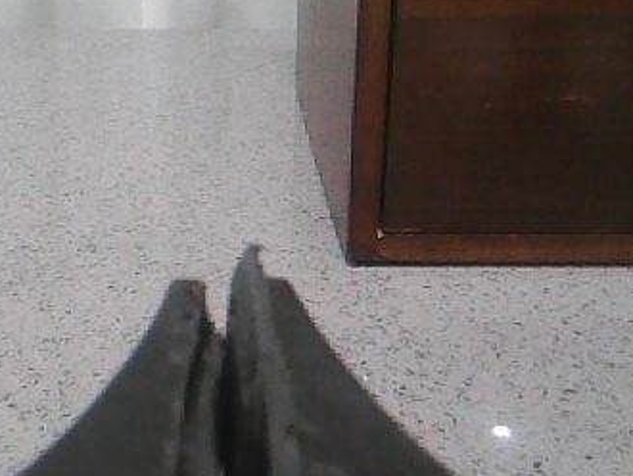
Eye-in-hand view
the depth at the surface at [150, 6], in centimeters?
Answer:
77.8 cm
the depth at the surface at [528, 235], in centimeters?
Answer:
38.3 cm
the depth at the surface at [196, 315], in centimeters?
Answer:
10.4 cm
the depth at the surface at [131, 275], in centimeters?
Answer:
37.1 cm
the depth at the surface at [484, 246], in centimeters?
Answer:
38.3 cm
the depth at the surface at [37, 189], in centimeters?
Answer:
44.8 cm
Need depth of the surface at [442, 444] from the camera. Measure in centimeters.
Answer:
28.5 cm
